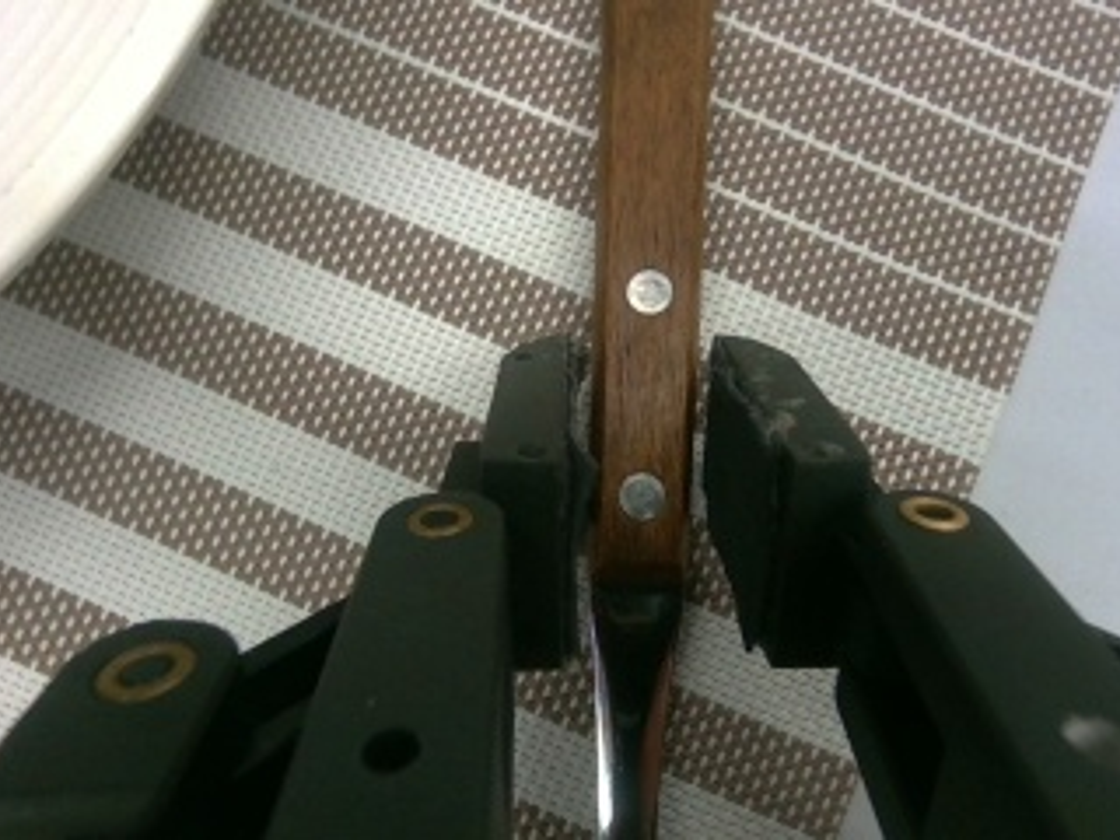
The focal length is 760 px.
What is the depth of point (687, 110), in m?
0.095
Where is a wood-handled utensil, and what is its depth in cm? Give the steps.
Location: (645, 264)
Endpoints: (594, 417), (696, 421)
Apparent size = sqrt((696 - 594)^2 + (421 - 417)^2) = 102 px
Actual size: about 1.3 cm
Depth = focal length * actual size / apparent size = 760 * 1.3 / 102 = 9.7 cm
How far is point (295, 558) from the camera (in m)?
0.107
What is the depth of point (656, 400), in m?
0.095
